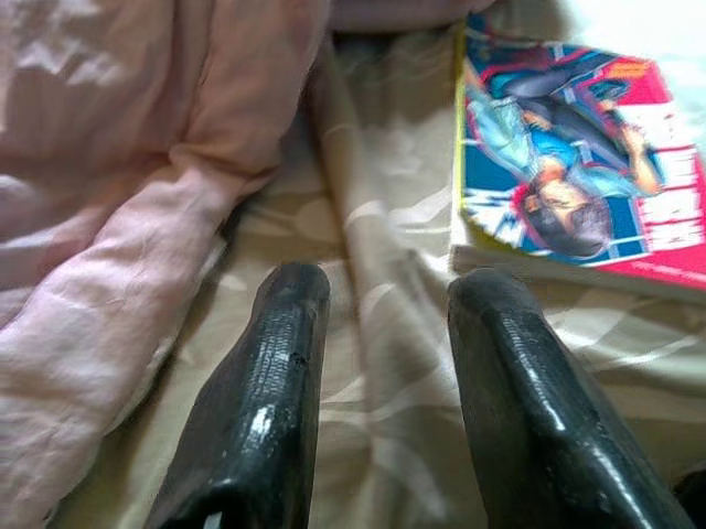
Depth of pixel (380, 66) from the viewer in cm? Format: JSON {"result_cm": 29.6}
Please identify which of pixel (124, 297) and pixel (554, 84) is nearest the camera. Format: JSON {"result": "pixel (124, 297)"}
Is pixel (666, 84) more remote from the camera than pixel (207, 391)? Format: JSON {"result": true}
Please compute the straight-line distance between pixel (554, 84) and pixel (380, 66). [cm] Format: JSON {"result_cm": 12.0}
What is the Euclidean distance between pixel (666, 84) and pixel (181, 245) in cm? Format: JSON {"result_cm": 37.3}
